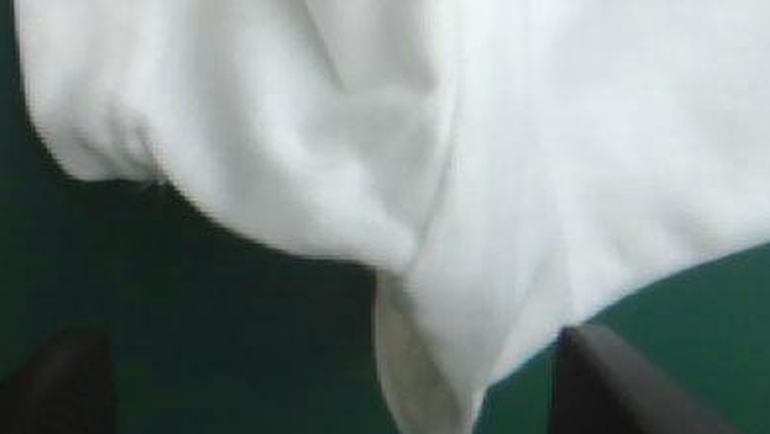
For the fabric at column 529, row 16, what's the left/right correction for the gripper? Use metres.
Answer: It's 0.030 m to the right.
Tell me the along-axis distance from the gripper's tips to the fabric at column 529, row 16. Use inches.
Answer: 2.0 in from the fingertips.
